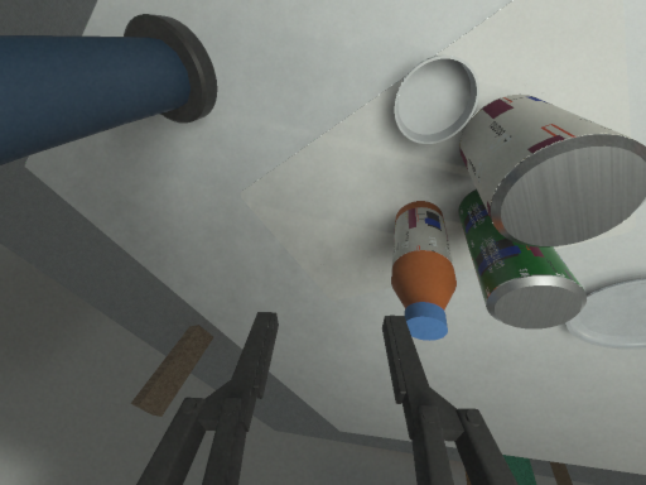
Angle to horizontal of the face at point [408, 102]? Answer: 0°.
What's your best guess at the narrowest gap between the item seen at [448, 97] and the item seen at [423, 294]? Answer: 7.0 cm.
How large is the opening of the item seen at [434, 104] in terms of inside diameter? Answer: 5.9 cm.
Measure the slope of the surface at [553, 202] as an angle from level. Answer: 0°.
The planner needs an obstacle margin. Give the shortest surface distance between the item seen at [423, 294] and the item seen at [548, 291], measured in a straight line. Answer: 1.5 cm.
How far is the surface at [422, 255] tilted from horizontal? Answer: 89°.
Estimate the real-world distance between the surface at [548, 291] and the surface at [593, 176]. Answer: 7.0 cm.
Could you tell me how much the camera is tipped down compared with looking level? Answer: 48°.
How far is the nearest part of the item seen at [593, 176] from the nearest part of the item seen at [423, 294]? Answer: 5.0 cm.
